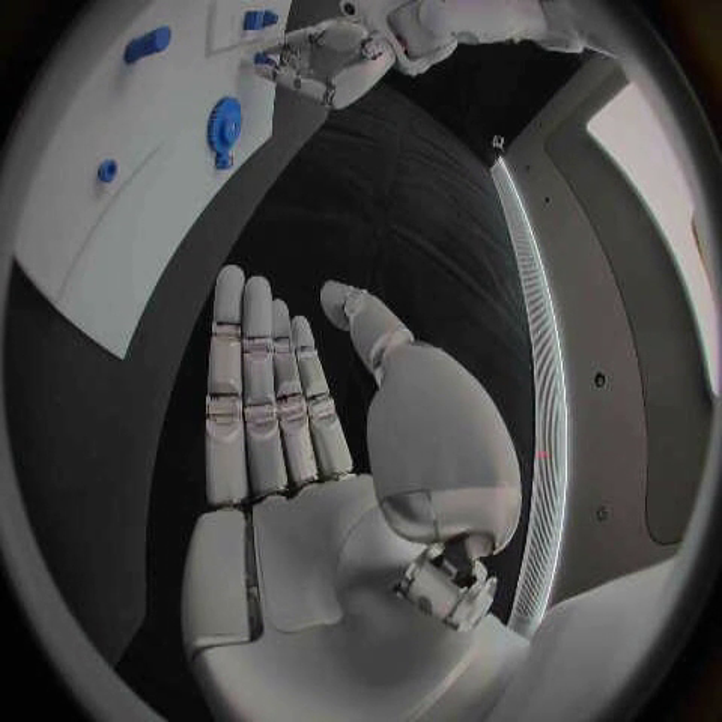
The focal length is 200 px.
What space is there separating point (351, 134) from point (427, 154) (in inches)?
31.90

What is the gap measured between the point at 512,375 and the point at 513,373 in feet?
0.093

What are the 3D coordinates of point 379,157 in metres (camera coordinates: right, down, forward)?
(0.165, -1.112, 1.107)

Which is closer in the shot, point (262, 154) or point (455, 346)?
point (262, 154)

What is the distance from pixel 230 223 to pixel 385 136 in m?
1.623

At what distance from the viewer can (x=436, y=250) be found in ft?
3.455

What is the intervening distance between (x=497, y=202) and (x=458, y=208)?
1.223 meters

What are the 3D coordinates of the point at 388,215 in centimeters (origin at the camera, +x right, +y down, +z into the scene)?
(17.8, -62.0, 96.7)

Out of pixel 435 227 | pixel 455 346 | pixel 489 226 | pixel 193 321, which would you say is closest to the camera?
pixel 193 321

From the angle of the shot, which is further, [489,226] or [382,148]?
[489,226]

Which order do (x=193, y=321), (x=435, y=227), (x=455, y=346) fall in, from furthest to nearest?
(x=435, y=227) > (x=455, y=346) > (x=193, y=321)

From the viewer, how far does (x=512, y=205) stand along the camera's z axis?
5.705 feet

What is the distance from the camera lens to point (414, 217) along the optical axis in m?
1.053

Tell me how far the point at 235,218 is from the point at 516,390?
1534 mm

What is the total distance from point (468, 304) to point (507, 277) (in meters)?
0.782

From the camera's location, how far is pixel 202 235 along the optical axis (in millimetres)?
231

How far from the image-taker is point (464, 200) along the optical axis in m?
1.408

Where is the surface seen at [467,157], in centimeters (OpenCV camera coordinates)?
(145.1, -212.5, 188.3)

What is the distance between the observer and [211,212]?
0.755ft

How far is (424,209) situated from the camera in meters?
1.119

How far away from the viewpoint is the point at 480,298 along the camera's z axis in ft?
3.664

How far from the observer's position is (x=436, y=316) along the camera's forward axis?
0.926 m

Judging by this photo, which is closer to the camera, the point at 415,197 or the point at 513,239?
the point at 415,197
